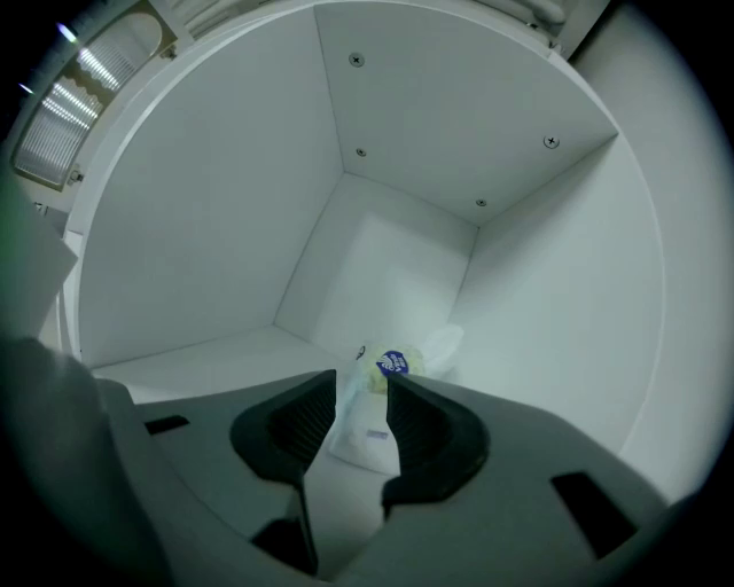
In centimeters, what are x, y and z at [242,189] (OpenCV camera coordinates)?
(-9.7, -7.9, 11.0)

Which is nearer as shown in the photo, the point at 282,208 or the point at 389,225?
the point at 282,208

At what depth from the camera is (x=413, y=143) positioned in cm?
16.7

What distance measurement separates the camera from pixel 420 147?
16.7cm

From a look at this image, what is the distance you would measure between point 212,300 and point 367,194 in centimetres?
26.3

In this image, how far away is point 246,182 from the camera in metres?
0.110

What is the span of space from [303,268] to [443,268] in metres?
0.224

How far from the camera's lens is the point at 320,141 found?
0.553ft

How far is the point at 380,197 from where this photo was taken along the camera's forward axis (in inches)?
10.55

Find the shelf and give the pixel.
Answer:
(195, 361)

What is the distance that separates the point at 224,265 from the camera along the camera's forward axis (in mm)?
126

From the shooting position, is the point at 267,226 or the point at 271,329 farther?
the point at 271,329

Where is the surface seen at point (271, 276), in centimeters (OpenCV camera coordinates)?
(-12.2, -1.6, 21.2)

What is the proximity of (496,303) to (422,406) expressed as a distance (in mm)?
158

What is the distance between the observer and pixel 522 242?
145mm

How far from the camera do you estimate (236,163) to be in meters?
0.092

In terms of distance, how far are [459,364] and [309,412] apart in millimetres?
180

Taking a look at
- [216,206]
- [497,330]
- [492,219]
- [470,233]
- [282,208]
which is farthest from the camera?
[470,233]
